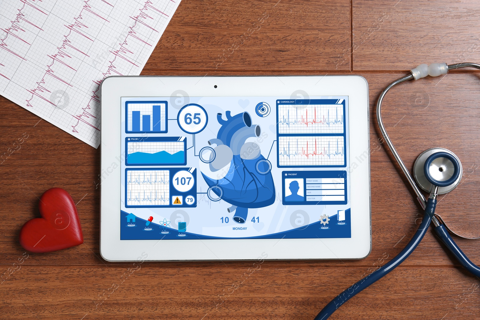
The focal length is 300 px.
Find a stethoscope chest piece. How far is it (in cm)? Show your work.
Location: (438, 170)
Endpoints: (413, 166), (462, 173)
Apparent size = sqrt((462 - 413)**2 + (173 - 166)**2) = 49 px
Real size ~ 4.7 cm
Distance from the camera = focal length * real size / apparent size = 300 * 4.7 / 49 = 28.8 cm
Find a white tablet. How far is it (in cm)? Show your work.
Location: (235, 168)
Endpoints: (102, 170), (369, 168)
Apparent size = sqrt((369 - 102)**2 + (170 - 168)**2) = 267 px
Real size ~ 25.2 cm
Distance from the camera = focal length * real size / apparent size = 300 * 25.2 / 267 = 28.3 cm
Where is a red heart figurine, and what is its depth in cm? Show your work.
Location: (52, 224)
Endpoints: (34, 252), (71, 196)
Apparent size = sqrt((71 - 34)**2 + (252 - 196)**2) = 67 px
Real size ~ 6.2 cm
Distance from the camera = focal length * real size / apparent size = 300 * 6.2 / 67 = 27.8 cm
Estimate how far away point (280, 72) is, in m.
0.293
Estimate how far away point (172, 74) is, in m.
0.293
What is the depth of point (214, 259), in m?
0.284
